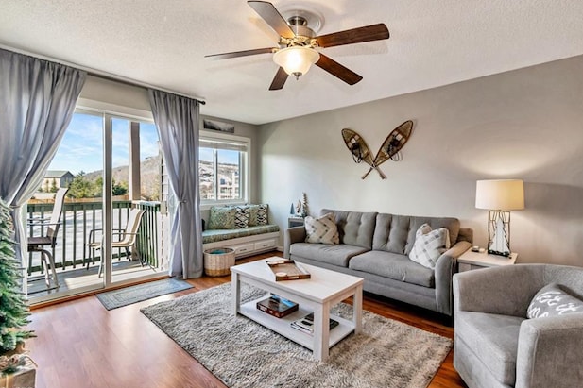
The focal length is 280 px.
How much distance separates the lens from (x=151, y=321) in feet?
8.61

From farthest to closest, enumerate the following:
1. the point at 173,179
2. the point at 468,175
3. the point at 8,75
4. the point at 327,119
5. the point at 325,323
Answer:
the point at 327,119 → the point at 173,179 → the point at 468,175 → the point at 8,75 → the point at 325,323

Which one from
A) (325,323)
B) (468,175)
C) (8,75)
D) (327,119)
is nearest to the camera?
(325,323)

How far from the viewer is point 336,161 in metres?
4.41

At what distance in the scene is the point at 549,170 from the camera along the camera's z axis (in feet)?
8.76

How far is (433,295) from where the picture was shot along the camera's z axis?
8.49 ft

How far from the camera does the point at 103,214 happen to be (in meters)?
3.35

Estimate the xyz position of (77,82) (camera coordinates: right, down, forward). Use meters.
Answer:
(-2.22, -1.16, 2.92)

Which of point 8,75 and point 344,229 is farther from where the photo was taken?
point 344,229

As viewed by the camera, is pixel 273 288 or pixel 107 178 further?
pixel 107 178

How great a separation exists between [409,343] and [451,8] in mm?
2506

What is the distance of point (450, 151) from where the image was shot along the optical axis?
3279 mm

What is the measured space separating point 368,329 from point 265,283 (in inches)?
39.5

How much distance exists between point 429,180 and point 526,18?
6.10 feet

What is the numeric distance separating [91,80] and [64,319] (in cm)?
249

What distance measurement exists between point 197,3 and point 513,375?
9.13ft

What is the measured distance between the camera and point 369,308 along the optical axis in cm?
296

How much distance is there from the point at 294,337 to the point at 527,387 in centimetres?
147

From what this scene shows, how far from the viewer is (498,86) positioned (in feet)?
9.60

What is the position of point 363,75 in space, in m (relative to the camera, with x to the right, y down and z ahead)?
(0.79, -1.29, 3.04)

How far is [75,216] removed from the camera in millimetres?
3423

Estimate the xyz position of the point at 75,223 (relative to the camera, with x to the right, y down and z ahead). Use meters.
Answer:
(-2.67, 0.36, 3.46)

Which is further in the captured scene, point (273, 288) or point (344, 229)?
point (344, 229)
